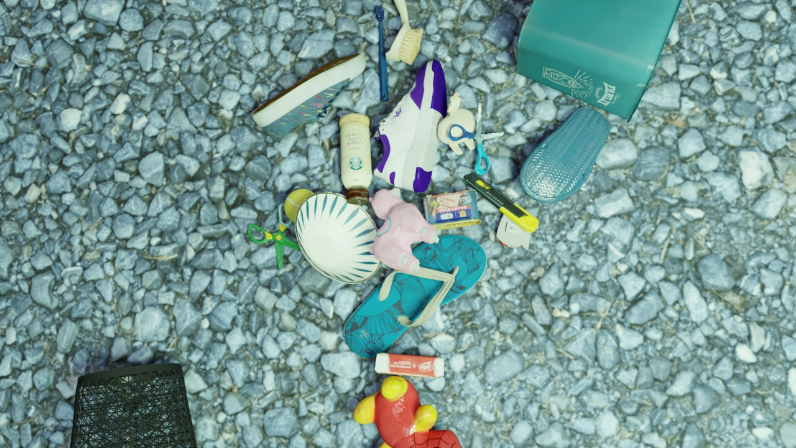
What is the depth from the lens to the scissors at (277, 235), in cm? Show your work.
Opposite edges: (252, 223), (281, 269)
True span parallel to the image plane ≈ 10.2 cm
Apparent span = √((281 - 252)² + (269 - 223)²) = 54 px
Focal length ≈ 570 px
Depth = focal length × true span / apparent span = 570 × 10.2 / 54 = 107.7 cm
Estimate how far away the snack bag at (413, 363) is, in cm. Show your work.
Opposite edges: (375, 362), (444, 368)
True span parallel to the image plane ≈ 11.8 cm
Apparent span = √((444 - 375)² + (368 - 362)²) = 69 px
Depth = focal length × true span / apparent span = 570 × 11.8 / 69 = 97.5 cm
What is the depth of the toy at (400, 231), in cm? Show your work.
Opposite edges: (399, 190), (399, 270)
True span parallel to the image plane ≈ 13.9 cm
Apparent span = 270 - 190 = 80 px
Depth = focal length × true span / apparent span = 570 × 13.9 / 80 = 99.0 cm
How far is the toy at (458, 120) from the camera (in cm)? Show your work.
Opposite edges: (458, 92), (457, 154)
True span parallel to the image plane ≈ 11.1 cm
Apparent span = √((458 - 457)² + (154 - 92)²) = 62 px
Depth = focal length × true span / apparent span = 570 × 11.1 / 62 = 102.0 cm
